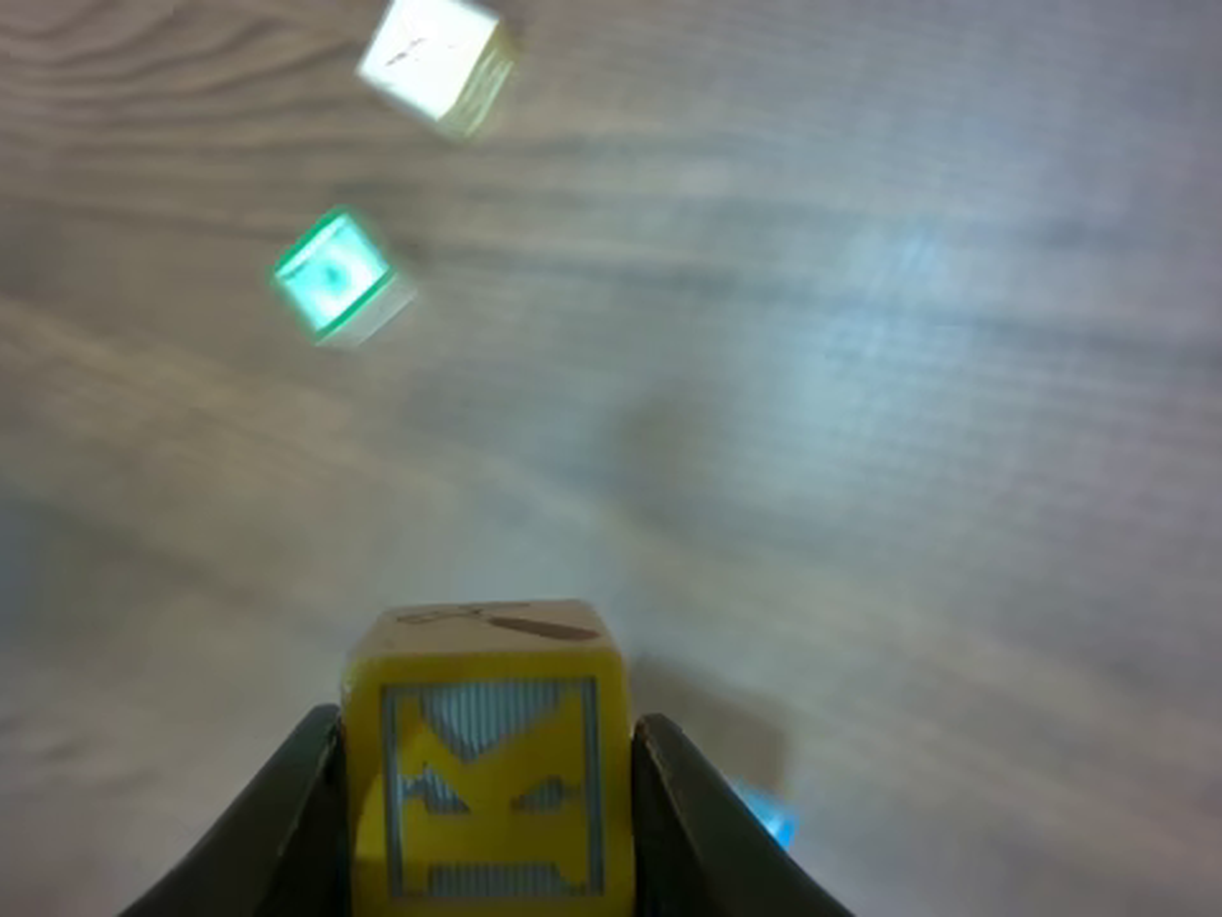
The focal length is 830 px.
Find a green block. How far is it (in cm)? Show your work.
Position in the image: (342, 289)
Opposite edges: (303, 239), (376, 327)
Apparent size = sqrt((376 - 303)**2 + (327 - 239)**2) = 114 px
Real size ~ 3.5 cm
Depth = focal length * real size / apparent size = 830 * 3.5 / 114 = 25.5 cm
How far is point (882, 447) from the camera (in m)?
0.247
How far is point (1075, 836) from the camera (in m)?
0.246
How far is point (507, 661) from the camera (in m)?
0.082
